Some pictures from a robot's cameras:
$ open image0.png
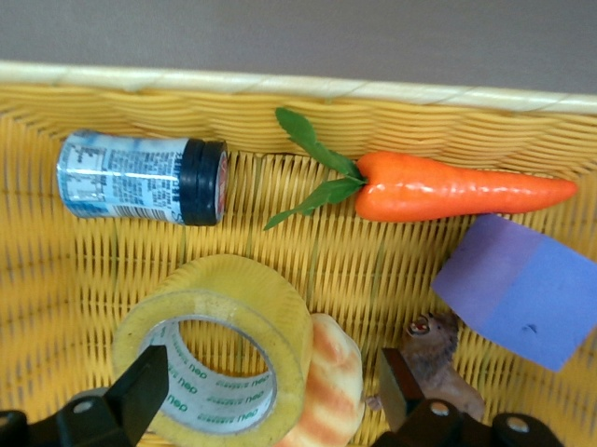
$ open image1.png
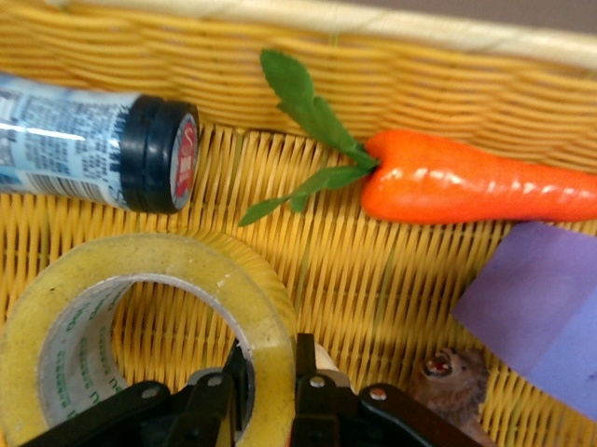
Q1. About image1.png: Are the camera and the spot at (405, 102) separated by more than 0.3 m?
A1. No.

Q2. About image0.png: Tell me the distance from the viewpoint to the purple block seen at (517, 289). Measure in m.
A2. Roughly 0.186 m.

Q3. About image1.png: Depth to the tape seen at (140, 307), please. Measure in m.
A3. Roughly 0.191 m.

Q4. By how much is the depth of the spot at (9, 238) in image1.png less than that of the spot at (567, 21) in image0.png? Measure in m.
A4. 0.038 m.

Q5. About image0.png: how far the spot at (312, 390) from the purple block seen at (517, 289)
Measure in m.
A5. Roughly 0.139 m.

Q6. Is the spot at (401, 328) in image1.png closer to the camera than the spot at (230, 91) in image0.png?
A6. No.

